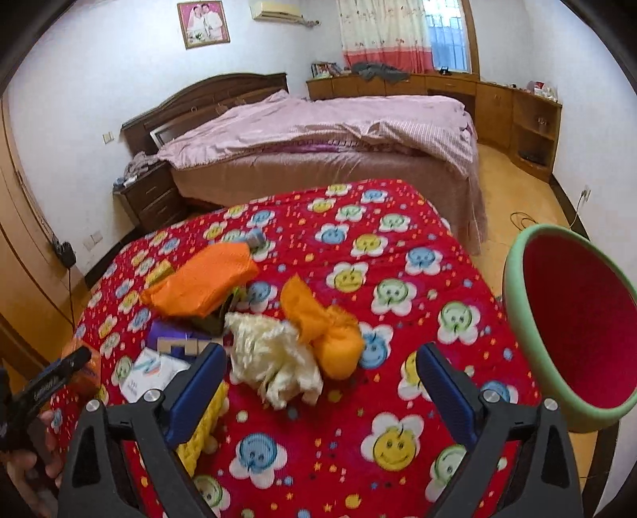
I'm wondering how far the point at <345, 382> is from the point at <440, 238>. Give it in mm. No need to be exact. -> 178 mm.
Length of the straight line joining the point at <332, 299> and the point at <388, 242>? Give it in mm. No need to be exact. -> 91 mm.
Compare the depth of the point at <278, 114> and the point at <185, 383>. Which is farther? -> The point at <278, 114>.
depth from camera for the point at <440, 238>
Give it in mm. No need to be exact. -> 237 mm.
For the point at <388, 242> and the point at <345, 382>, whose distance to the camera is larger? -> The point at <388, 242>.
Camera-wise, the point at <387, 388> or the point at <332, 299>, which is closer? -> The point at <387, 388>.
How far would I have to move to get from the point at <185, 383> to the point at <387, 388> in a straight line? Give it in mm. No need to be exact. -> 123 mm.
